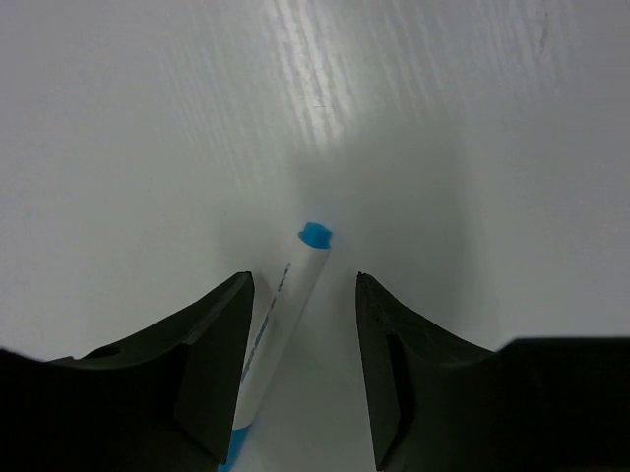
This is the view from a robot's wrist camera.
The distance from the camera to the spot at (399, 170) is 14.3 cm.
Looking through the camera, the spot at (539, 324) is about 15.0 cm away.
The spot at (526, 238) sits 14.4 cm from the camera.
